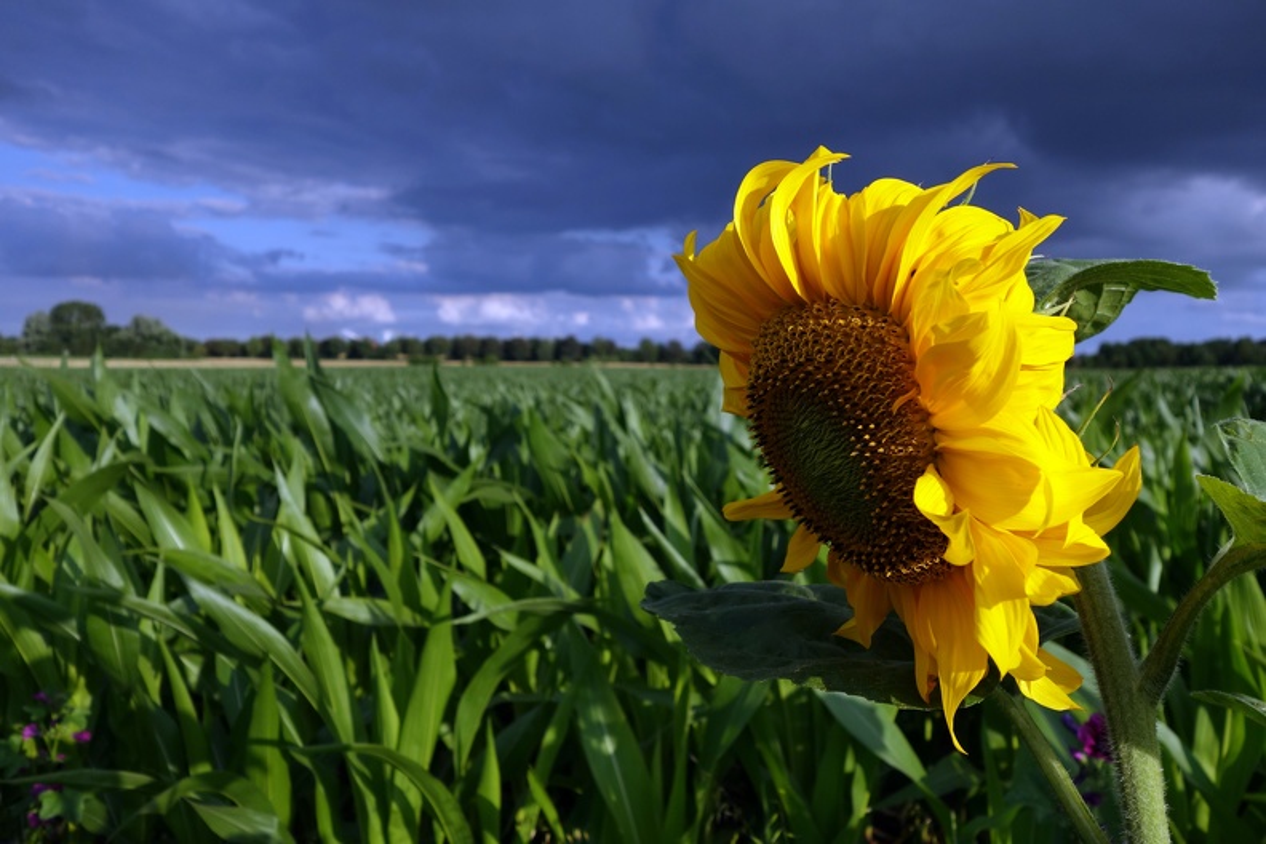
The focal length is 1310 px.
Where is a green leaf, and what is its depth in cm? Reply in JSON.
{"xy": [792, 638], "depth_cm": 56.6}
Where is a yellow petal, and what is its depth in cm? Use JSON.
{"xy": [953, 641], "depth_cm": 52.3}
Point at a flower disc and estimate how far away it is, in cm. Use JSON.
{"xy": [847, 433], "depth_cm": 51.9}
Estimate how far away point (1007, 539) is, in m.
0.500
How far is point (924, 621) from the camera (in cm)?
53.8
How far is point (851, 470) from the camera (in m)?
0.519
